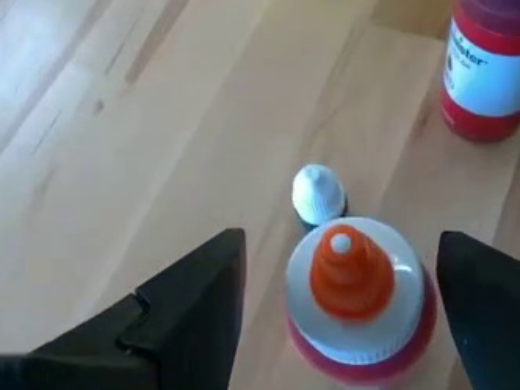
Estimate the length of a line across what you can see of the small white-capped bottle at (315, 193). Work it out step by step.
Physical span ≈ 1.8 cm
Edges: (293, 203), (341, 183)
Span in pixels = sqrt((341 - 293)^2 + (203 - 183)^2) = 52 px
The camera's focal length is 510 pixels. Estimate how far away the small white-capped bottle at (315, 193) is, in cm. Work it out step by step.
Distance from the camera = focal length * physical span / span in pixels = 510 * 1.8 / 52 = 17.7 cm
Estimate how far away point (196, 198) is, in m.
0.220
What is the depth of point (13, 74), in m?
0.269
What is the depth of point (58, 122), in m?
0.249
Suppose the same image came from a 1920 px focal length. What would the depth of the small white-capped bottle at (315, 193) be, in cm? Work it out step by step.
Distance from the camera = focal length * physical span / span in pixels = 1920 * 1.8 / 52 = 66.5 cm
